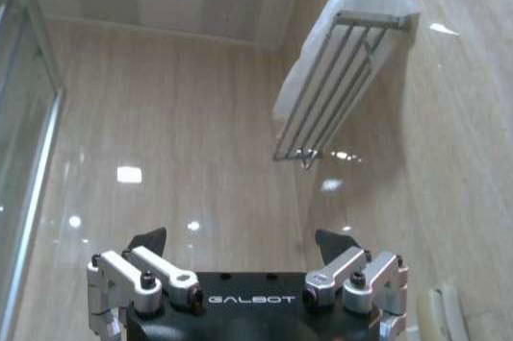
What would the wall towel rack @ x=338, y=82 measure tip to tip in inches? No need to be exact. Format: JSON
=> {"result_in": 22}
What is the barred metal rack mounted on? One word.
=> Wall
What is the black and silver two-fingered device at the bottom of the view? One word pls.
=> Gripper
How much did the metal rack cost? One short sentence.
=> I can't tell its price from the photo.
